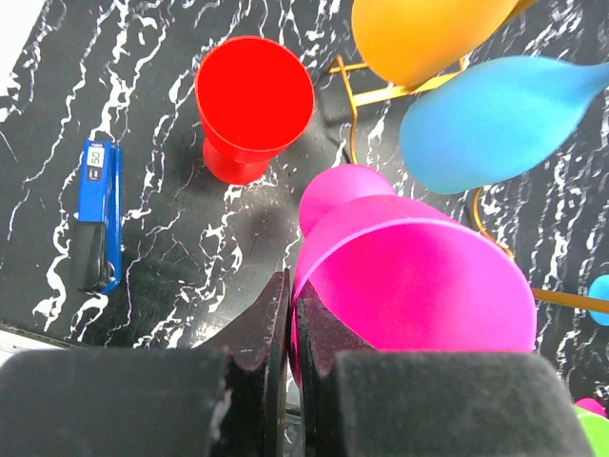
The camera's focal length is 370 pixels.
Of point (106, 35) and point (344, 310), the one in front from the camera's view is point (344, 310).
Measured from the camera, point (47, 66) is 14.8 inches away.
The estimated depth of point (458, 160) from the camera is 9.3 inches.
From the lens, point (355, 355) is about 1.3 inches away.
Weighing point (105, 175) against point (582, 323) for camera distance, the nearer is point (105, 175).
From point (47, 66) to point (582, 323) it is 29.6 inches.
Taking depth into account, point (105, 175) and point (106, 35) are 6.3 inches apart.
